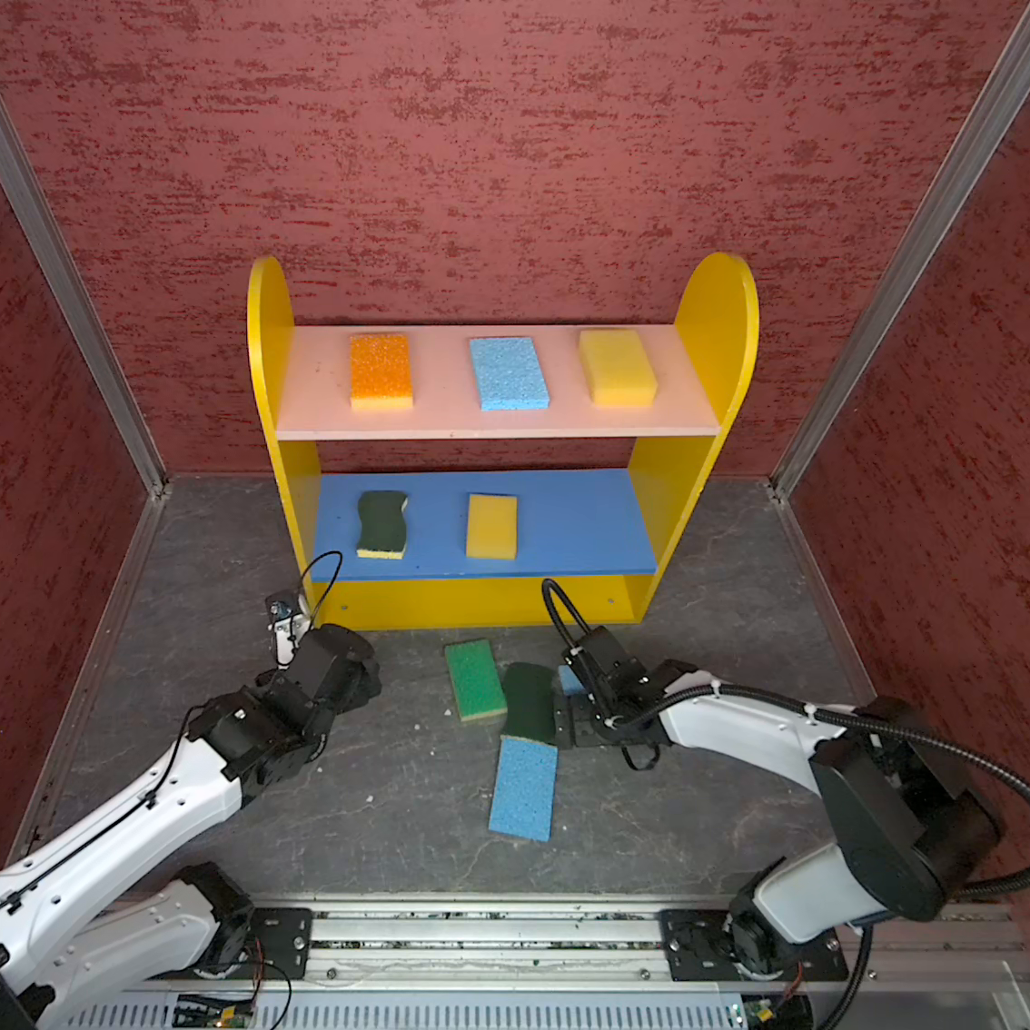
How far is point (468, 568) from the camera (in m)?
0.931
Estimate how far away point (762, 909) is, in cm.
64.6
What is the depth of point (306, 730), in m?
0.587
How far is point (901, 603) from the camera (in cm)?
96.4
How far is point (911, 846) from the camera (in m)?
0.443
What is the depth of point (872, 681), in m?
1.032
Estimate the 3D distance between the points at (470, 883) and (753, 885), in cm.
32.3
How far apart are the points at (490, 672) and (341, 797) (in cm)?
26.8
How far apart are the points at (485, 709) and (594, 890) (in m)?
0.259
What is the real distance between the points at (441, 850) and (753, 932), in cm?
35.7
